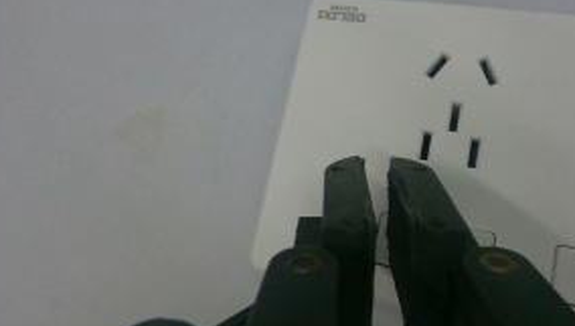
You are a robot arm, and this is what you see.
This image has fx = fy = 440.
Of the white power strip at x=537, y=98 and point x=150, y=71, the one sitting further away is point x=150, y=71.
From the viewpoint, point x=13, y=132 is farther than point x=468, y=45 by approximately 7.2 cm.
From the camera's viewpoint, the farther of point x=416, y=92 and point x=7, y=130 is point x=7, y=130.
Seen from the camera, point x=521, y=213 lies at a depth of 10.5 cm.
Straight-line distance, point x=521, y=213 to the white power strip at x=537, y=98: 3.1 cm.
